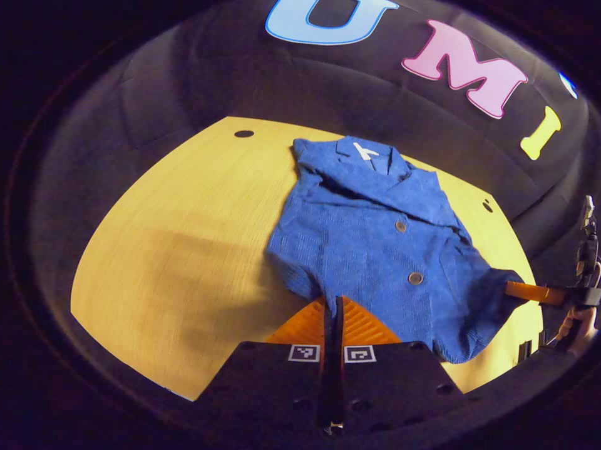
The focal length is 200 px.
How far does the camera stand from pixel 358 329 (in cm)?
9.1

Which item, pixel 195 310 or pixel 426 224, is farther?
pixel 426 224

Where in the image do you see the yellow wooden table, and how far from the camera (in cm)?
[183, 237], 25.4 cm

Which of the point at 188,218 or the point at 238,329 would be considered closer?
the point at 238,329

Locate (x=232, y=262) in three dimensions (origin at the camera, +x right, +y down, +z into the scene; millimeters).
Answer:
(-87, 52, 239)

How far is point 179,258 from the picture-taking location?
0.233m

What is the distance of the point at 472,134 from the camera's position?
342mm

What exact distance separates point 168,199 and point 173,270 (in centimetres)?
16.1

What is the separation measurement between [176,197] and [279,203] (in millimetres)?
190

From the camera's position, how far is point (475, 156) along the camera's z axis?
1.320 ft

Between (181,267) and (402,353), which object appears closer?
(402,353)

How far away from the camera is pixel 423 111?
1.143ft

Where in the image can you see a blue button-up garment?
[370, 250]

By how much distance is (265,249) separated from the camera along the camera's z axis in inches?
10.01

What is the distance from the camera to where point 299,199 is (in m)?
0.298

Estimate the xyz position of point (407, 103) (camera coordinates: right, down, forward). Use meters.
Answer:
(0.241, -0.340, 0.345)

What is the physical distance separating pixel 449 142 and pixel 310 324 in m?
0.607

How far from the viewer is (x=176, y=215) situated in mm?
281

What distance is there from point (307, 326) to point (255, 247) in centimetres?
17.1
